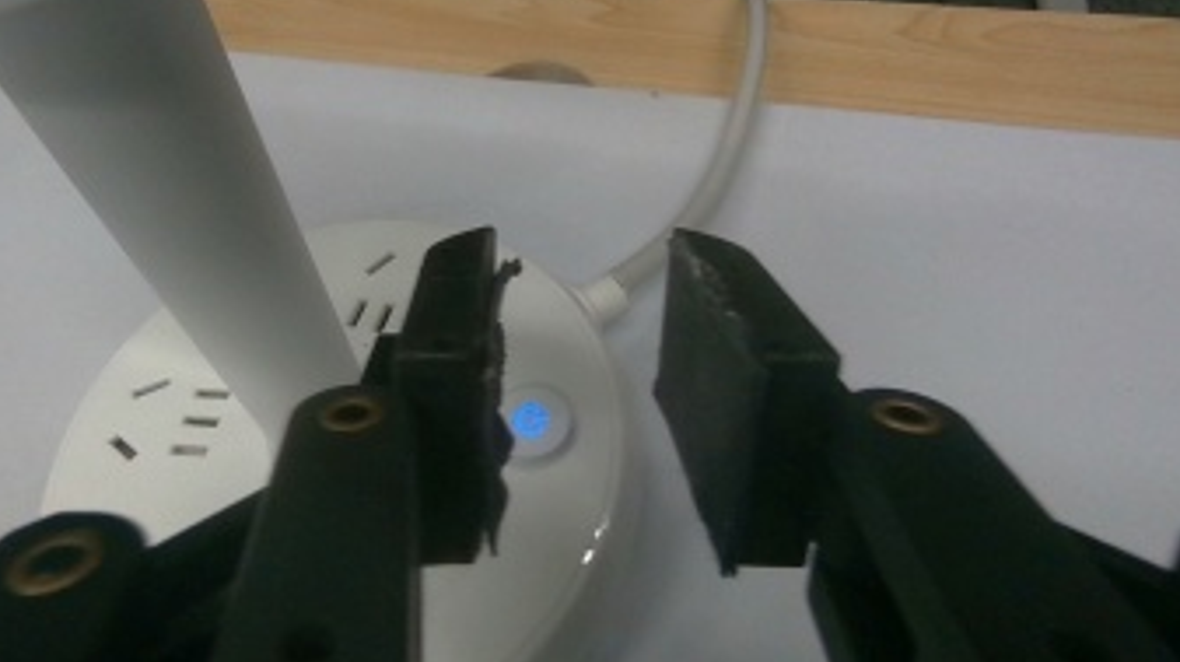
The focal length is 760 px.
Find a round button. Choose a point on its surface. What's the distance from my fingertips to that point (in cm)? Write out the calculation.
Where the fingertips would meet: at (566, 299), depth: about 11.2 cm
Round button: at (537, 408), depth: about 14.8 cm
Forward = object depth - fingertip depth = 14.8 - 11.2 = 3.6 cm
Right of the fingertips: about -0.3 cm
Down from the fingertips: about 2.3 cm
Distance = sqrt(forward^2 + right^2 + down^2) = sqrt(3.6^2 + (-0.3)^2 + 2.3^2) = 4.3 cm
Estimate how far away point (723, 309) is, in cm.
8.3
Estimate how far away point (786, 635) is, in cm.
14.6
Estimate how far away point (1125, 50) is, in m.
0.282
